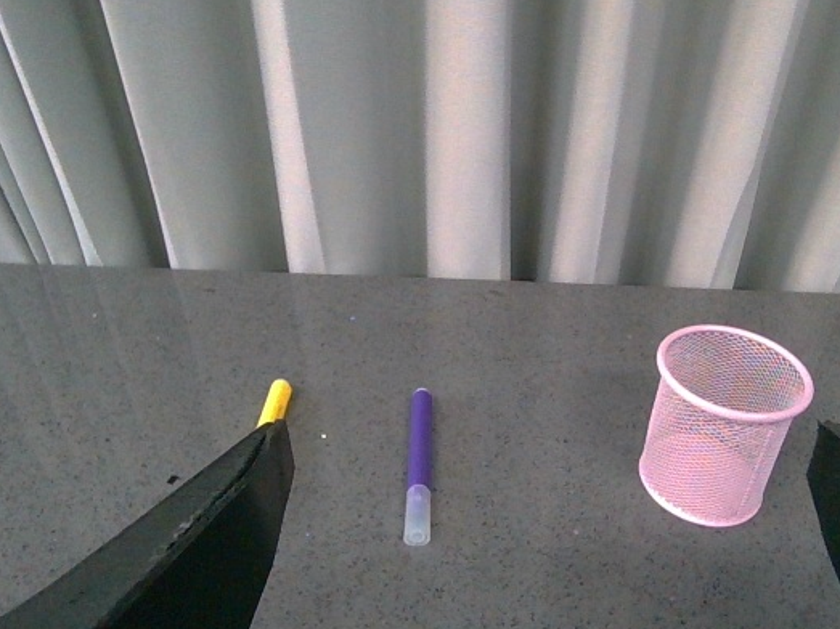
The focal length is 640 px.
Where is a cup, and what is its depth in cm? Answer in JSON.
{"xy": [726, 424], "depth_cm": 35.1}
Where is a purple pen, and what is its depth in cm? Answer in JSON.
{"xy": [418, 466], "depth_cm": 42.5}
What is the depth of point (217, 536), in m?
0.077
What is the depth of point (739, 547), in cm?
38.5
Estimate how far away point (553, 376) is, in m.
0.528
